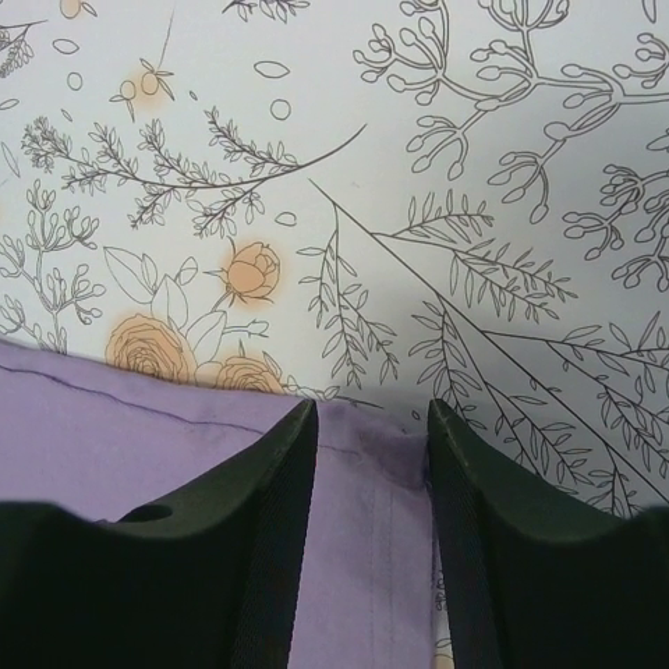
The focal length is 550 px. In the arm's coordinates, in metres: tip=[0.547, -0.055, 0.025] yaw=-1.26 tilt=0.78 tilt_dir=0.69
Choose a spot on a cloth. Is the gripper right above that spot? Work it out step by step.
Cloth: pixel (84, 435)
Where the gripper would land: (383, 402)
Error right in the image ≈ -0.120 m
Error up in the image ≈ -0.024 m
Image right, in the arm's axes = (cos(yaw), sin(yaw)) = (cos(-1.26), sin(-1.26)) = (0.306, -0.952)
Image up, in the arm's axes = (-sin(yaw), cos(yaw)) = (0.952, 0.306)
Move = error right × image right + error up × image up = -0.120 × (0.306, -0.952) + (-0.024) × (0.952, 0.306) = (-0.060, 0.107) m
Goal = tip + move = (0.547, -0.055) + (-0.060, 0.107) = (0.487, 0.052) m
Length of the move = √((-0.060)² + 0.107²) = 0.123 m
Lined up (within 0.02 m)? 0.123 ≥ 0.02, so no
